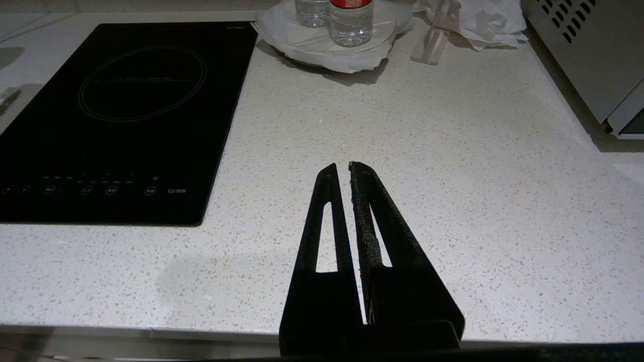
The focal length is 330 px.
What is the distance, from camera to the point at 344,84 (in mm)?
477

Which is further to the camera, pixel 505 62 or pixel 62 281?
pixel 505 62

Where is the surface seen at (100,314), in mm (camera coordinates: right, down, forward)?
(-203, 121, 291)

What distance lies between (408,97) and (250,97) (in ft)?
0.737

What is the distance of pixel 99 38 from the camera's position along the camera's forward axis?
56.7 centimetres

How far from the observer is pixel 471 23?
504 mm

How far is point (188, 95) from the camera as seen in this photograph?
46.8cm

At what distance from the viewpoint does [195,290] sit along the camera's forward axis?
302 millimetres

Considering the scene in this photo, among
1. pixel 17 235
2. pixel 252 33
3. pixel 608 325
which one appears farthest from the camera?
pixel 252 33

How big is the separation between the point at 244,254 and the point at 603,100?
45.1 cm

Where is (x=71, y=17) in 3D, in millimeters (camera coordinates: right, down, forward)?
(-490, -320, 624)

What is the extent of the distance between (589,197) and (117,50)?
0.712m

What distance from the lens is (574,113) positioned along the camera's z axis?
0.429 meters

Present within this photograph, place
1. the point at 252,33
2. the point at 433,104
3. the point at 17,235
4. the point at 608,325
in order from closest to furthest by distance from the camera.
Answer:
1. the point at 608,325
2. the point at 17,235
3. the point at 433,104
4. the point at 252,33

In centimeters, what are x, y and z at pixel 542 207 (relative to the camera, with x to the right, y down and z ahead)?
(23.5, 2.7, 34.4)

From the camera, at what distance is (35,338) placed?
0.301 meters

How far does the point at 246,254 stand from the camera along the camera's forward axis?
12.68 inches

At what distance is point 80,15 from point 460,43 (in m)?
0.712

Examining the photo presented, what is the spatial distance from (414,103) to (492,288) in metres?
0.258

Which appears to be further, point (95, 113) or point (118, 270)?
point (95, 113)

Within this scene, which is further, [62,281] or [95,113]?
[95,113]

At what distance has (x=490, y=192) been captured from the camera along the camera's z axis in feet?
1.174

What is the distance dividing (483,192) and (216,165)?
1.012 ft
